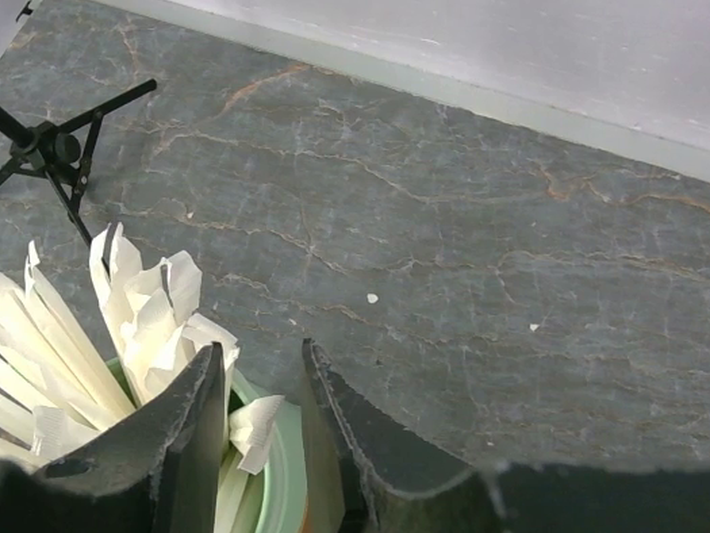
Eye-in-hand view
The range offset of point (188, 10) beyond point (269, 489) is 32 cm.
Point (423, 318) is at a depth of 38 cm.
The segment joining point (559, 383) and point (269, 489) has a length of 20 cm.
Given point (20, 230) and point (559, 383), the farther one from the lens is point (20, 230).
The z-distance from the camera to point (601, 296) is 37 cm.
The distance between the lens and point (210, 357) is 13 cm.
